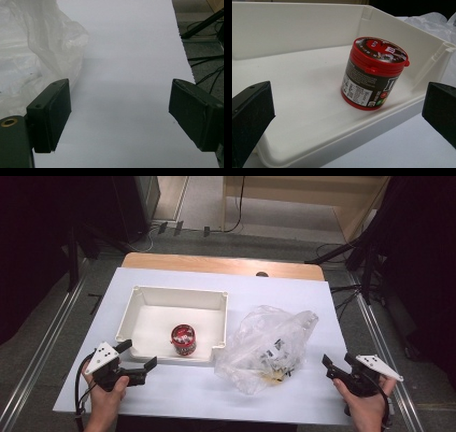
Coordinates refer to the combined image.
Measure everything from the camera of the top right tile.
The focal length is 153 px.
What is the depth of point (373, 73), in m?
0.16
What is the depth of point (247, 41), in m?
0.23
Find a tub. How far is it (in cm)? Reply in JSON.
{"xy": [374, 73], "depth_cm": 16.2}
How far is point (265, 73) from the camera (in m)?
0.23
